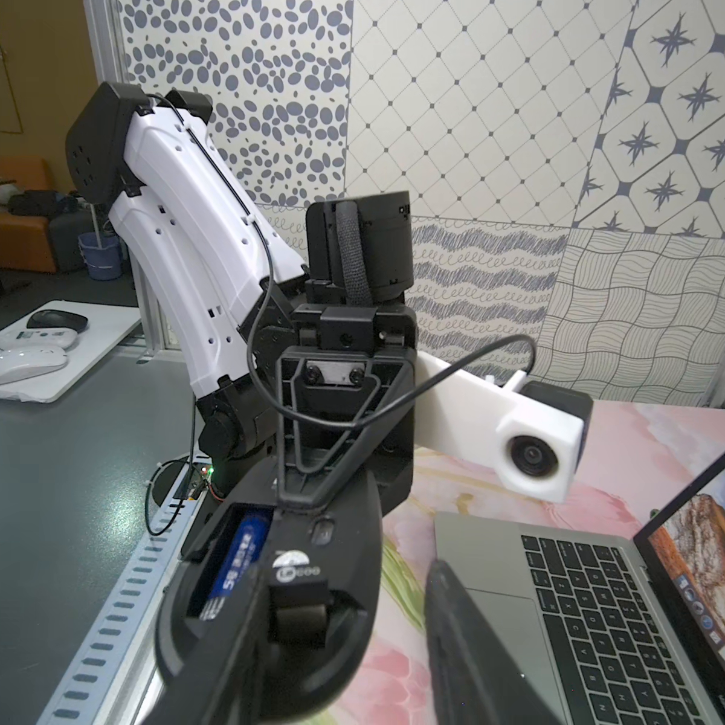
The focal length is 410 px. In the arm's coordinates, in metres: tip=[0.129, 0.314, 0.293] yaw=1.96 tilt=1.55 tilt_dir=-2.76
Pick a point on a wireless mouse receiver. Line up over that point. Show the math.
Wireless mouse receiver: at (299, 582)
Going straight down, the gripper lands at: (340, 624)
Gap right in the picture ~ -0.011 m
Gap up in the picture ~ 0.005 m
Picture right, in the arm's axes = (cos(yaw), sin(yaw)) = (cos(1.96), sin(1.96)) = (-0.379, 0.925)
Picture up, in the arm's axes = (-sin(yaw), cos(yaw)) = (-0.925, -0.379)
Move = gap right * picture right + gap up * picture up = -0.011 * (-0.379, 0.925) + 0.005 * (-0.925, -0.379) = (0.000, -0.012) m
New position = tip + move = (0.129, 0.314) + (0.000, -0.012) = (0.129, 0.302) m
Length of the move = sqrt(0.000**2 + (-0.012)**2) = 0.012 m
Lined up to begin with (within 0.02 m)? 0.012 < 0.02, so yes
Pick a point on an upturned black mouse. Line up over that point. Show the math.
Upturned black mouse: at (350, 521)
Going straight down, the gripper lands at: (340, 624)
Gap right in the picture ~ 0.003 m
Gap up in the picture ~ 0.030 m
Picture right, in the arm's axes = (cos(yaw), sin(yaw)) = (cos(1.96), sin(1.96)) = (-0.379, 0.925)
Picture up, in the arm's axes = (-sin(yaw), cos(yaw)) = (-0.925, -0.379)
Move = gap right * picture right + gap up * picture up = 0.003 * (-0.379, 0.925) + 0.030 * (-0.925, -0.379) = (-0.029, -0.009) m
New position = tip + move = (0.129, 0.314) + (-0.029, -0.009) = (0.100, 0.305) m
Length of the move = sqrt((-0.029)**2 + (-0.009)**2) = 0.030 m
Lined up to begin with (within 0.02 m)? 0.030 >= 0.02, so no
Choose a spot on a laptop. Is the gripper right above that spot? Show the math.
Laptop: at (586, 597)
Going straight down, the gripper lands at: (340, 624)
Gap right in the picture ~ 0.255 m
Gap up in the picture ~ 0.185 m
Picture right, in the arm's axes = (cos(yaw), sin(yaw)) = (cos(1.96), sin(1.96)) = (-0.379, 0.925)
Picture up, in the arm's axes = (-sin(yaw), cos(yaw)) = (-0.925, -0.379)
Move = gap right * picture right + gap up * picture up = 0.255 * (-0.379, 0.925) + 0.185 * (-0.925, -0.379) = (-0.268, 0.166) m
New position = tip + move = (0.129, 0.314) + (-0.268, 0.166) = (-0.139, 0.480) m
Length of the move = sqrt((-0.268)**2 + 0.166**2) = 0.315 m
Lined up (within 0.02 m)? 0.315 >= 0.02, so no
